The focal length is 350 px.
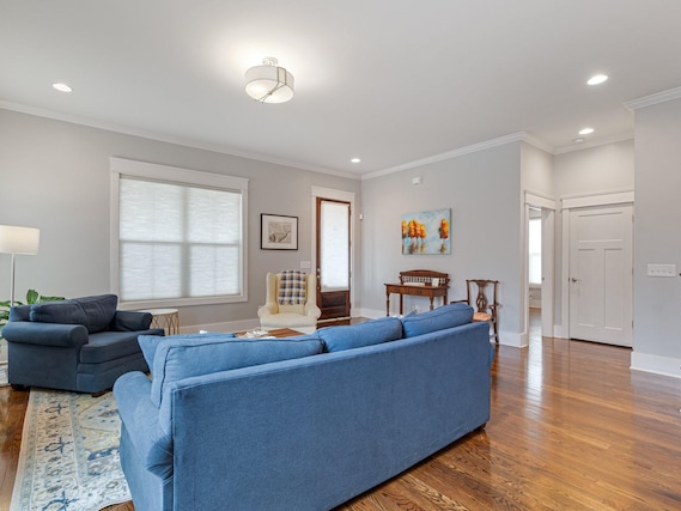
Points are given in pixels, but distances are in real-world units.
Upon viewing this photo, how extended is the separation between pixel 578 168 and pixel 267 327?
4929mm

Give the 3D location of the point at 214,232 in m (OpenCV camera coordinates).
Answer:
(-1.86, -0.34, 5.13)

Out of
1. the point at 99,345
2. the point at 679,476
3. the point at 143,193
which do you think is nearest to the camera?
the point at 679,476

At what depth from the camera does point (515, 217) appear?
15.7 ft

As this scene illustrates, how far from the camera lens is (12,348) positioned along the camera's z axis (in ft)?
9.50

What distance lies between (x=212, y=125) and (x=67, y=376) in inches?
122

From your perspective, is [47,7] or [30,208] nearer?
[47,7]

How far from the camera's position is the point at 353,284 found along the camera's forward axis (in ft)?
22.8

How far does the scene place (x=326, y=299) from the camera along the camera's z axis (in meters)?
6.47

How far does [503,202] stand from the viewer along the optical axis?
16.1 feet

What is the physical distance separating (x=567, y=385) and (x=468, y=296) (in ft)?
6.46

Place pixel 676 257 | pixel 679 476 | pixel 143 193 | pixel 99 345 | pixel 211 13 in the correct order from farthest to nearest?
pixel 143 193
pixel 676 257
pixel 99 345
pixel 211 13
pixel 679 476

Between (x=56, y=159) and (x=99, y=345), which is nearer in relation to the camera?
(x=99, y=345)

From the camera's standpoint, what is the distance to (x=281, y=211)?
5.85 m

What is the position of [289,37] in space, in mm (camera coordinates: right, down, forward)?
(-389, -1627, 2620)

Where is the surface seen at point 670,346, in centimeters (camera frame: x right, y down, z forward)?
(327, 90, 367)

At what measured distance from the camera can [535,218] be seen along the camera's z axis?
8067mm

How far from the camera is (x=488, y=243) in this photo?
5074 millimetres

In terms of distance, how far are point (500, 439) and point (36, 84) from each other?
194 inches

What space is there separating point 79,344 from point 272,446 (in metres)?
2.41

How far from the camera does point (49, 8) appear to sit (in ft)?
7.37

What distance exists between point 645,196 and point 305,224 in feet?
14.5

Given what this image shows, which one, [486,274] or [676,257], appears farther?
[486,274]
